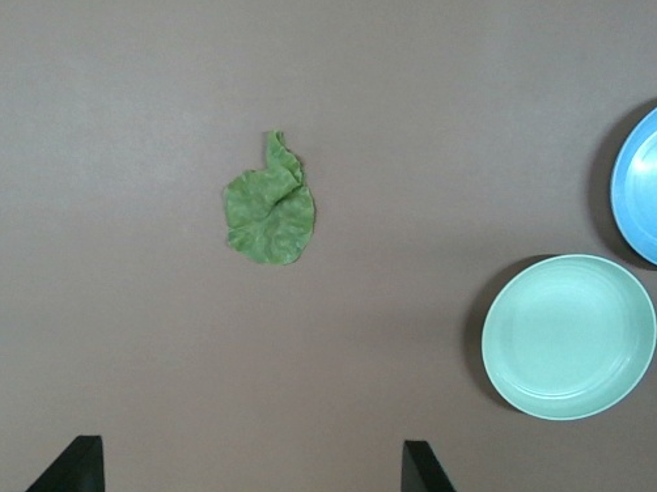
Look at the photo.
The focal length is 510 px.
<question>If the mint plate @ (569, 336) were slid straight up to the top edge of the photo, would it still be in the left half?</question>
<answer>No</answer>
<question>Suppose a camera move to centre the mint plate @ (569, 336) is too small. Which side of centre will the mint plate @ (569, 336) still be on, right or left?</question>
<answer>Right</answer>
